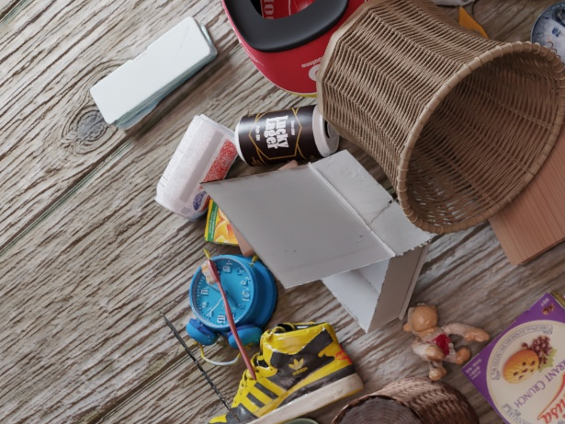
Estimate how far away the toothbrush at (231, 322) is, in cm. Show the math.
Opposite edges: (204, 249), (254, 379)
Physical size parallel to the image plane ≈ 18.0 cm
Size in pixels = sqrt((254 - 204)^2 + (379 - 249)^2) = 139 px
Focal length ≈ 840 px
Distance = focal length * physical size / size in pixels = 840 * 18.0 / 139 = 108.8 cm
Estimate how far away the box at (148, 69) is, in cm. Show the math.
Opposite edges: (101, 115), (210, 35)
Physical size parallel to the image plane ≈ 19.9 cm
Size in pixels = sqrt((210 - 101)^2 + (115 - 35)^2) = 135 px
Distance = focal length * physical size / size in pixels = 840 * 19.9 / 135 = 123.8 cm
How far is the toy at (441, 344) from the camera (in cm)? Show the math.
Opposite edges: (421, 303), (462, 364)
Physical size parallel to the image plane ≈ 9.0 cm
Size in pixels = sqrt((462 - 421)^2 + (364 - 303)^2) = 73 px
Distance = focal length * physical size / size in pixels = 840 * 9.0 / 73 = 103.6 cm
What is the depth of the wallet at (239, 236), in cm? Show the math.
Opposite edges: (290, 160), (242, 254)
Physical size parallel to the image plane ≈ 14.0 cm
Size in pixels = sqrt((290 - 242)^2 + (254 - 160)^2) = 106 px
Distance = focal length * physical size / size in pixels = 840 * 14.0 / 106 = 110.9 cm
